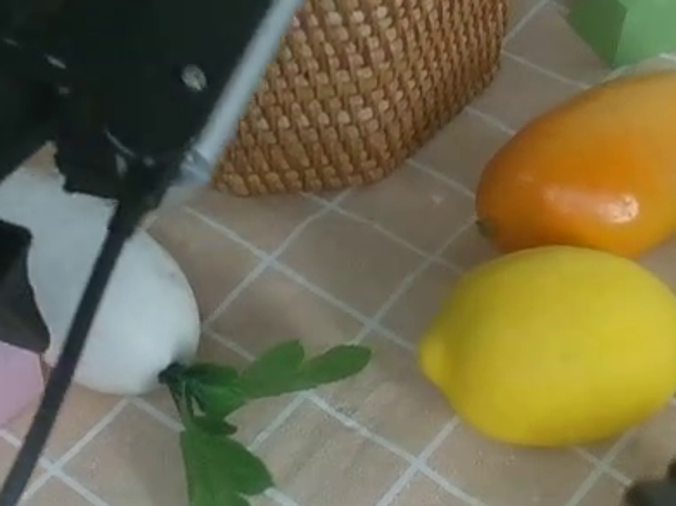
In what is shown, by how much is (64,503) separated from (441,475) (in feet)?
0.421

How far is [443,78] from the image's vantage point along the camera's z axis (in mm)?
618

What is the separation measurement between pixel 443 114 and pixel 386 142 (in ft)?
0.132

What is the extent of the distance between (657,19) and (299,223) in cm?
17.9

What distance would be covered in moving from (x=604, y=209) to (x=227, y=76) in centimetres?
22.5

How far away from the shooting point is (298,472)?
0.538 m

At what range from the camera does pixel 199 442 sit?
0.532 m

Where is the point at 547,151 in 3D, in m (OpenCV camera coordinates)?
(0.075, -0.037, 0.575)

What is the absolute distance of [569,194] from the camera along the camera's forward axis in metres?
0.567

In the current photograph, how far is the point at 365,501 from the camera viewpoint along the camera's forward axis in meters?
0.532

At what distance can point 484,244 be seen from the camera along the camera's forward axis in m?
0.611

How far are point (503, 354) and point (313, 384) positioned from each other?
0.256ft

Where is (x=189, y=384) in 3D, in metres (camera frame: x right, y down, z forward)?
(-0.052, 0.046, 0.544)

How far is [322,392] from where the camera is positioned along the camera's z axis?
0.562 metres

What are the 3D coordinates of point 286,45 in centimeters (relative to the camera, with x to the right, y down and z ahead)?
(-1.8, -7.3, 55.1)

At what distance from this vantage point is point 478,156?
0.642 metres

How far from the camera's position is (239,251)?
0.605 m

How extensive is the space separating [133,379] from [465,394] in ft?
0.370
